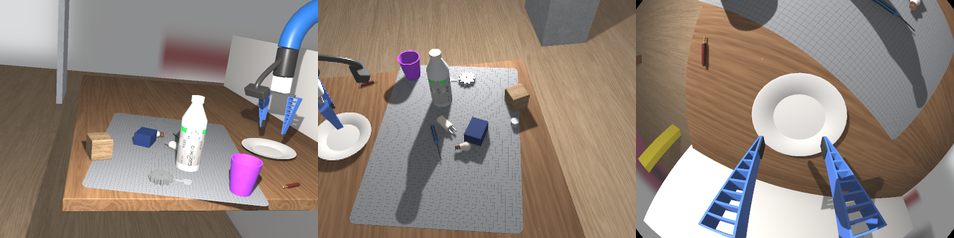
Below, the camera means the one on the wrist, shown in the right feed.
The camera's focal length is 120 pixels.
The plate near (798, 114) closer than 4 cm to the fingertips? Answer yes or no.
No

